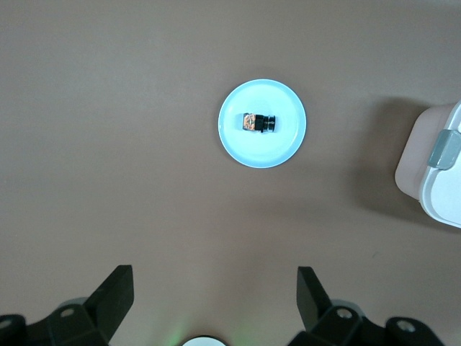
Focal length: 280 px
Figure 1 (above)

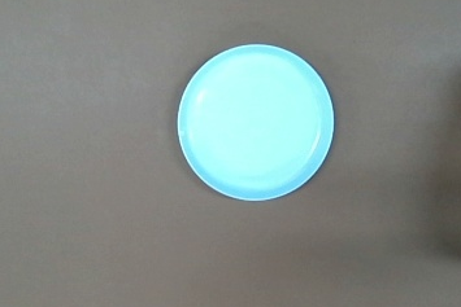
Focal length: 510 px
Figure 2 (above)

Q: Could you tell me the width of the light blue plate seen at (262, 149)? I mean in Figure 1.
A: 18.7 cm
